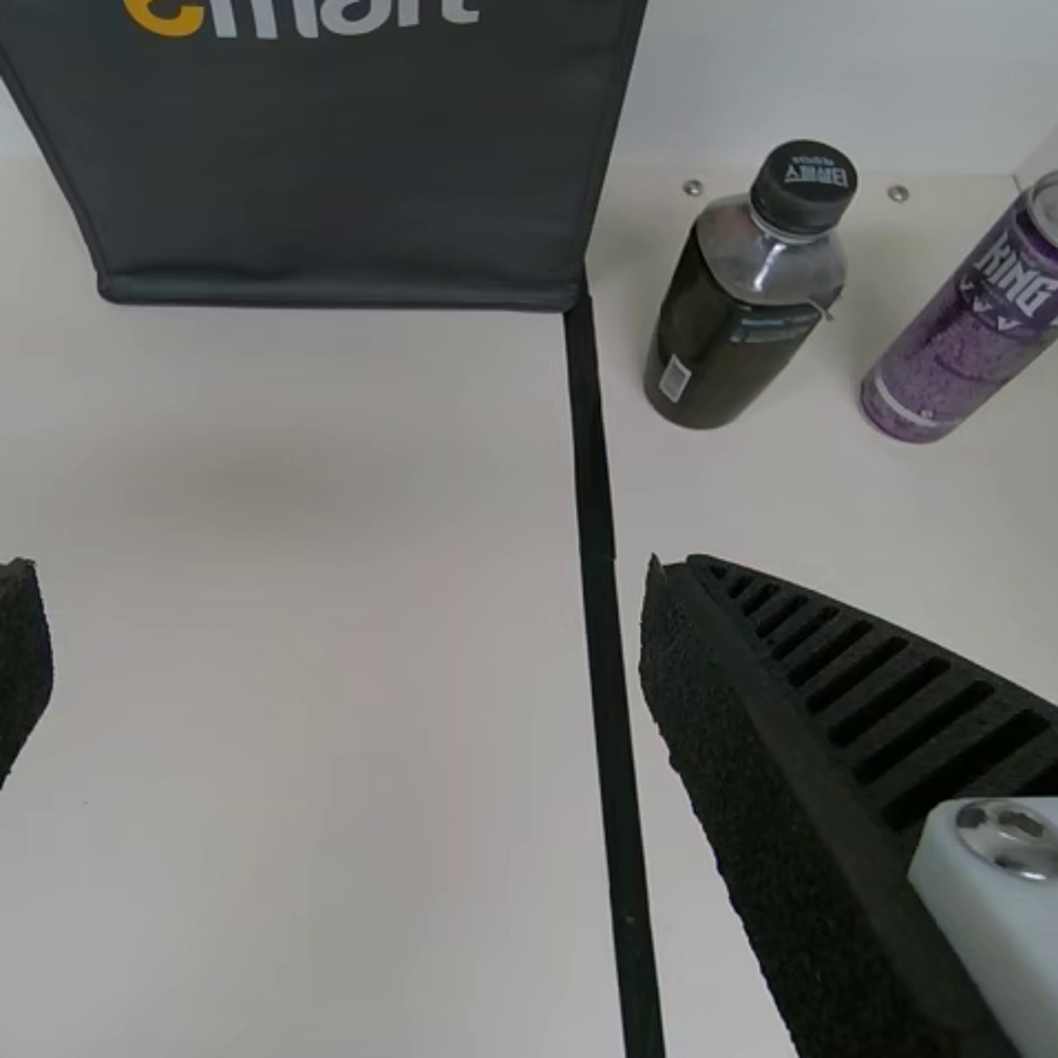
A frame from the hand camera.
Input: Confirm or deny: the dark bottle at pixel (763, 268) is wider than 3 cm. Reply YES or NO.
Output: YES.
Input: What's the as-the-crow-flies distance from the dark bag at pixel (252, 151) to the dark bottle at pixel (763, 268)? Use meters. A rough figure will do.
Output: 0.26 m
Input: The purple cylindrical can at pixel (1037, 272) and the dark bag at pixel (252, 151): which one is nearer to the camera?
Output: It's the purple cylindrical can.
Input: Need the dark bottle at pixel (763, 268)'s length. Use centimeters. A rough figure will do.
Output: Best guess, 16 cm.
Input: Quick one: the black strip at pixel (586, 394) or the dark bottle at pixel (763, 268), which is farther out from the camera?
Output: Probably the black strip.
